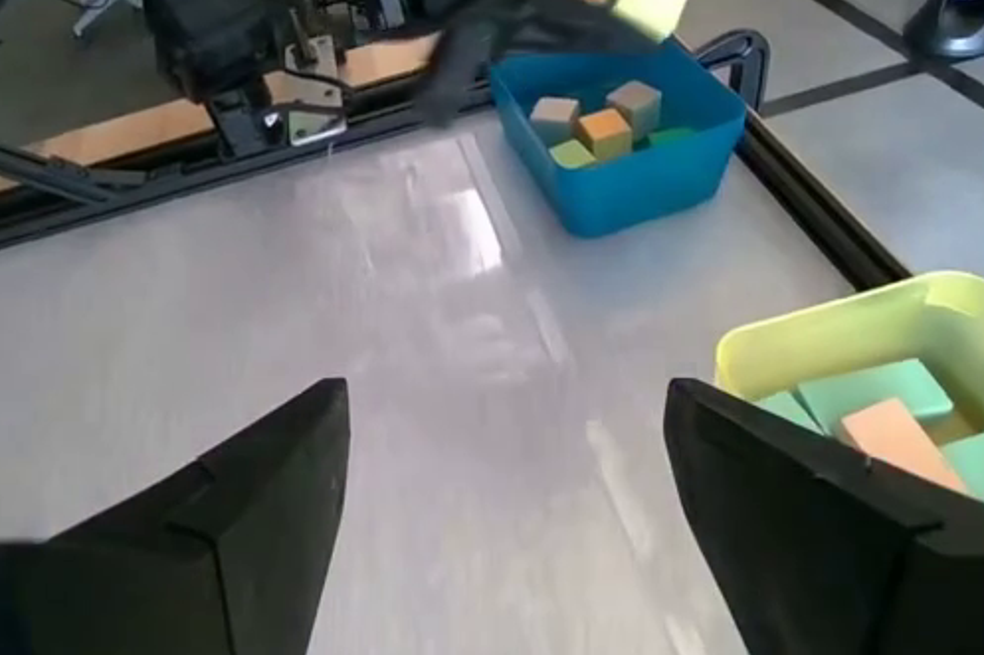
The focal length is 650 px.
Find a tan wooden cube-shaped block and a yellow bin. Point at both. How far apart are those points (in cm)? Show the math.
Tan wooden cube-shaped block: pixel (604, 131), depth ≈ 46.1 cm
Yellow bin: pixel (943, 317), depth ≈ 30.0 cm
Gap in the image plane ≈ 17.6 cm
Depth gap = 46.1 - 30.0 = 16.1 cm
Straight-line distance = √(gap in the image plane² + depth gap²) = √(17.6² + 16.1²) = 23.9 cm
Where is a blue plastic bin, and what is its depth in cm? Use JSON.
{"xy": [612, 194], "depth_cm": 41.0}
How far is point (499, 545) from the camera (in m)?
0.317
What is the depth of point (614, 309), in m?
0.399
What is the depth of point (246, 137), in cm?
55.9
